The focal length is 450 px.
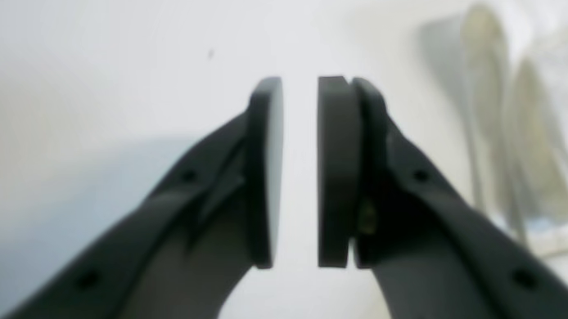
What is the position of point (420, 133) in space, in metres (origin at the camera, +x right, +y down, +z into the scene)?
(0.048, -0.009, 0.153)

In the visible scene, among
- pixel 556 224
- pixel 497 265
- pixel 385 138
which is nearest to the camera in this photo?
pixel 497 265

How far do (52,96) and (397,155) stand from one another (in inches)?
5.56

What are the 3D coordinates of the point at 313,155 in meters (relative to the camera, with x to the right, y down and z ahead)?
(0.011, -0.002, 0.159)

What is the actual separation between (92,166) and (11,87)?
0.152 ft

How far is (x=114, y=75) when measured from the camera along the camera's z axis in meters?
0.171

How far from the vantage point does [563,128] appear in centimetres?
14.7

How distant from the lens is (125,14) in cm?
17.1

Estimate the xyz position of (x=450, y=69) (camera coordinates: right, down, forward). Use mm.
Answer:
(59, -32, 152)

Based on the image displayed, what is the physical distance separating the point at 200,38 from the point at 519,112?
4.62 inches

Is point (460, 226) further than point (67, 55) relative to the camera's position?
No

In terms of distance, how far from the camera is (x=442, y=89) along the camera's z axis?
6.00 inches

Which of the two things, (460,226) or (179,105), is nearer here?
(460,226)

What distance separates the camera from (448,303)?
0.225ft

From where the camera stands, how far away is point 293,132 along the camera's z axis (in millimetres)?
160

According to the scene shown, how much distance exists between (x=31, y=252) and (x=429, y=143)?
0.151 metres

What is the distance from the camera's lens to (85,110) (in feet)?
0.564

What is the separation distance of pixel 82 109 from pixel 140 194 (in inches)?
1.58

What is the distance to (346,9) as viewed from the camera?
158 mm

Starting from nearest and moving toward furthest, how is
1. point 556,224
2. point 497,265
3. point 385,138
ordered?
point 497,265
point 385,138
point 556,224

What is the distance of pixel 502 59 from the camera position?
0.150 metres

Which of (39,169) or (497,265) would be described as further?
(39,169)
